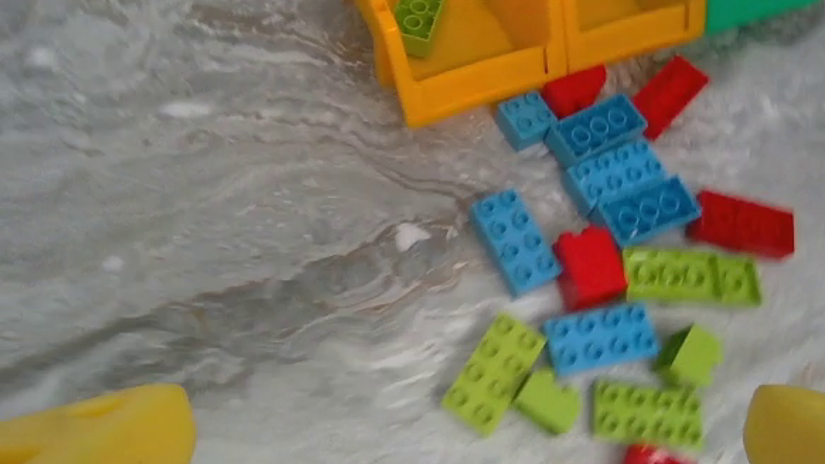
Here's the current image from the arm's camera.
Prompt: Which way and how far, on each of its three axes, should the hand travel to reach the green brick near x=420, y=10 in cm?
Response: 3.5 centimeters to the left; 2.6 centimeters up; 37.1 centimeters forward

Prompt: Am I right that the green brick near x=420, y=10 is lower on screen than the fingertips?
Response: no

